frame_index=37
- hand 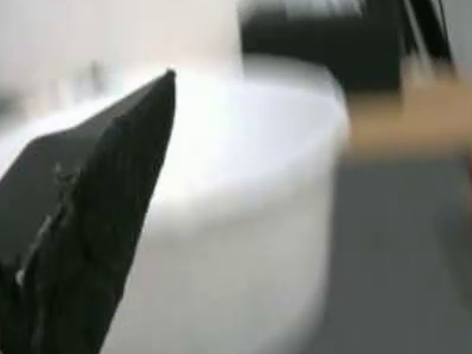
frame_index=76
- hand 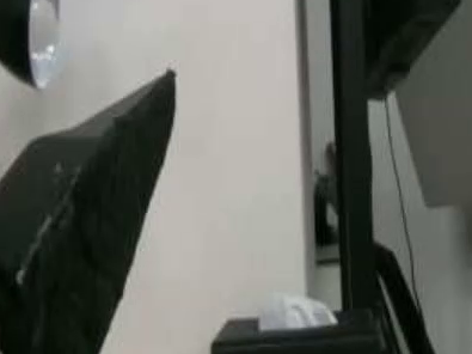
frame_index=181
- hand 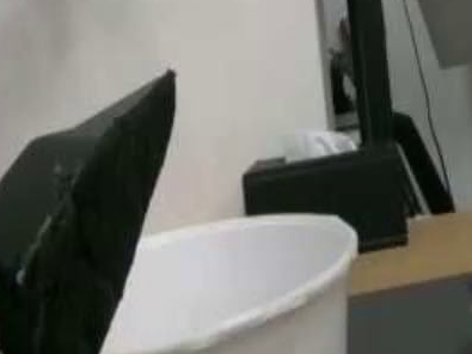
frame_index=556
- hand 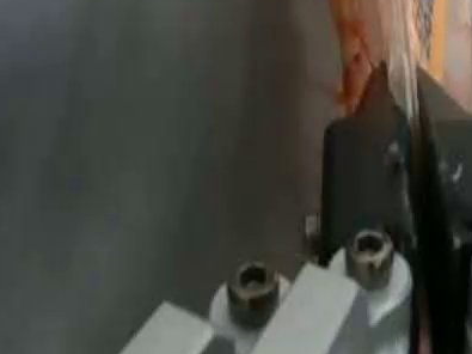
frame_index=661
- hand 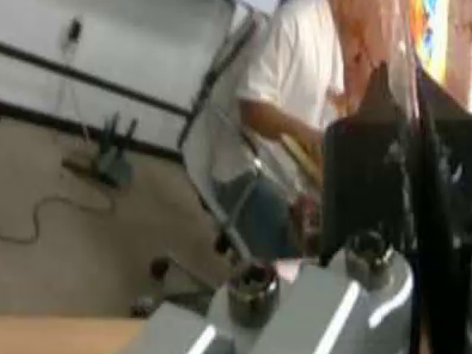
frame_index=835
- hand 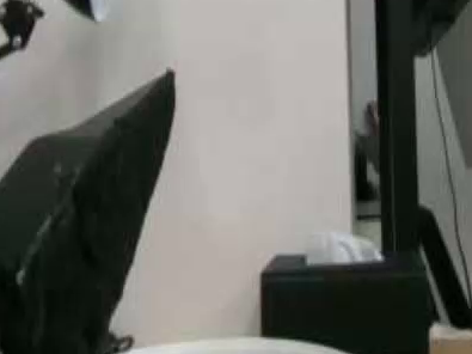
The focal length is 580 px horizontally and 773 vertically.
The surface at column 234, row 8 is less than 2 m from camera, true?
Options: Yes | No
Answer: Yes
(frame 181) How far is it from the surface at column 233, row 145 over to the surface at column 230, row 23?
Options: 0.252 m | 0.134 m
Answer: 0.134 m
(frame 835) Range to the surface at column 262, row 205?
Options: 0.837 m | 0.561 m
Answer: 0.837 m
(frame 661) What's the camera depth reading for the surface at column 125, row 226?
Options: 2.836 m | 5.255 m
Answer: 2.836 m
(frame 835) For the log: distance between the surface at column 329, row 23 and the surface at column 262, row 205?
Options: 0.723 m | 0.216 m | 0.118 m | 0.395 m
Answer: 0.216 m
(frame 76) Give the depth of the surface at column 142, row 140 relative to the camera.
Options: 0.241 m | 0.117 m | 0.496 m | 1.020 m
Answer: 0.117 m
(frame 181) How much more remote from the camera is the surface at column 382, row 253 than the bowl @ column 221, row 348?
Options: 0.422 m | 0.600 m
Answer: 0.422 m
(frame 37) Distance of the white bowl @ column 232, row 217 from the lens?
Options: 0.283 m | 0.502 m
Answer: 0.283 m
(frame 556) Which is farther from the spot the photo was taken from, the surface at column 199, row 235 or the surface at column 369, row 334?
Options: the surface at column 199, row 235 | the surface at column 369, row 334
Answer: the surface at column 199, row 235
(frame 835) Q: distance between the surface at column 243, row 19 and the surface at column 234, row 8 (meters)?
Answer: 0.017 m
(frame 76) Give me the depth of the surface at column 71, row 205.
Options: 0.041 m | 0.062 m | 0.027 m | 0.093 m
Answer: 0.093 m
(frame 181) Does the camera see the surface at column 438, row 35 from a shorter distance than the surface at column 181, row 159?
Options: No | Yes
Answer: No
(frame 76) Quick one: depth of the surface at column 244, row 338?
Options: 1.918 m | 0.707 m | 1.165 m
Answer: 0.707 m
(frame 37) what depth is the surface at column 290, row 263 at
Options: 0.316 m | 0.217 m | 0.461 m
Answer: 0.316 m
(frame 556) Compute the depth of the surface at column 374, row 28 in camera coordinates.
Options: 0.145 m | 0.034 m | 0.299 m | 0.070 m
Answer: 0.145 m
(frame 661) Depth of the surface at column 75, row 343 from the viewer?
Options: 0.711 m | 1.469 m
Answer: 0.711 m
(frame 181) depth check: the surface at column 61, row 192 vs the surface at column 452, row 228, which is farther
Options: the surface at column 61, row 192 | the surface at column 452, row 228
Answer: the surface at column 452, row 228
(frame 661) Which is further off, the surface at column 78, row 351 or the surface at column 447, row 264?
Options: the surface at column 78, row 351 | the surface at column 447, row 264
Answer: the surface at column 78, row 351
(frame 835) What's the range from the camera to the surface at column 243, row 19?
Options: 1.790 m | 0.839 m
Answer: 0.839 m
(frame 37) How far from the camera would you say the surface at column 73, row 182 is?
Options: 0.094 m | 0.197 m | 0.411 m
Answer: 0.094 m
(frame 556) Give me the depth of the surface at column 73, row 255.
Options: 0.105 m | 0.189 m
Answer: 0.105 m
